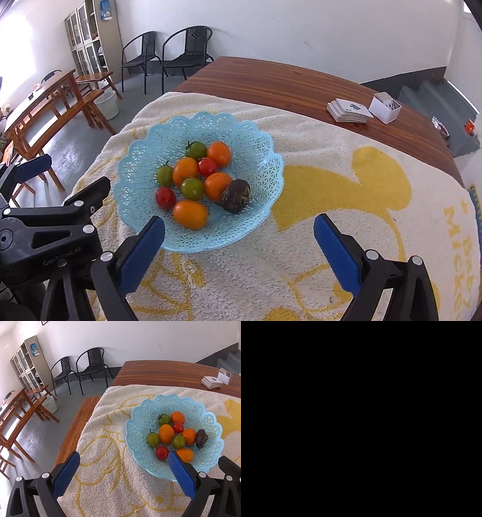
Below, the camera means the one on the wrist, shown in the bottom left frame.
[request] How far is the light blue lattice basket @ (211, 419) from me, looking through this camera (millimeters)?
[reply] 189mm
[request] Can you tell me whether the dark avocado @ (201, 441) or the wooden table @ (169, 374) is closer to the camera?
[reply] the dark avocado
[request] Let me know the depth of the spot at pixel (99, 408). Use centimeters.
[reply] 35.5cm
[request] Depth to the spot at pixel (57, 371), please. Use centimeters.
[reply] 239.7cm
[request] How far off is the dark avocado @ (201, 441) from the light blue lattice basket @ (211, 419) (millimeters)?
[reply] 70mm
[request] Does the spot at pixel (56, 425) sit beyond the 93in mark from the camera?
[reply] nope
